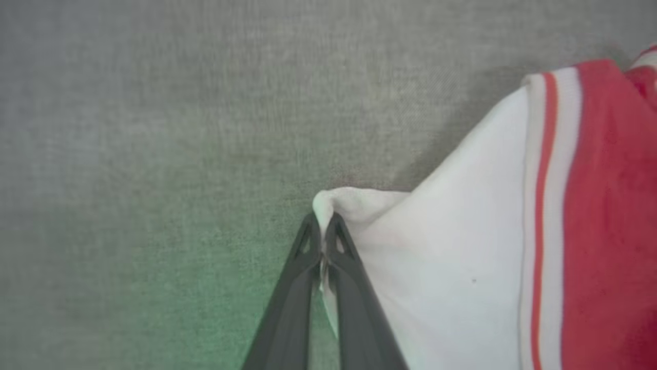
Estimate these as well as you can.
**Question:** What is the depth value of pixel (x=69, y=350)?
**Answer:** 9.6 centimetres.

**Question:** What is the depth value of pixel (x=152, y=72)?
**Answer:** 10.0 centimetres.

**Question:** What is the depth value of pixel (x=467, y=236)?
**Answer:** 10.5 centimetres.

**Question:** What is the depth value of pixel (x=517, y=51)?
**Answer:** 11.6 centimetres.

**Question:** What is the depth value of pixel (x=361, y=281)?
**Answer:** 6.9 centimetres.

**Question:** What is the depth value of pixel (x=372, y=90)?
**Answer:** 10.7 centimetres.

